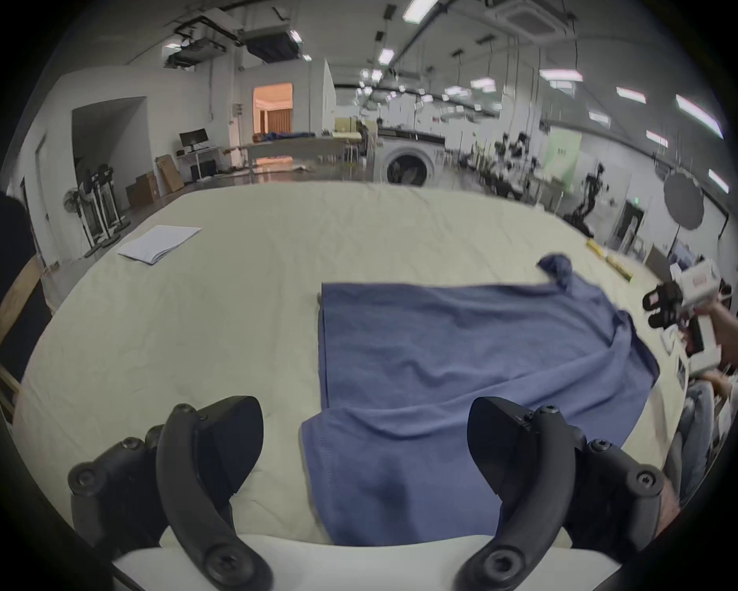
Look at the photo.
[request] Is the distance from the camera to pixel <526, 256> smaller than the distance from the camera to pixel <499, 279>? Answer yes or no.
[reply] No
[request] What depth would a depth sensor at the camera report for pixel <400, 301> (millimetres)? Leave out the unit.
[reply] 278
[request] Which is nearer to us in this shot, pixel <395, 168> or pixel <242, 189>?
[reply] pixel <242, 189>
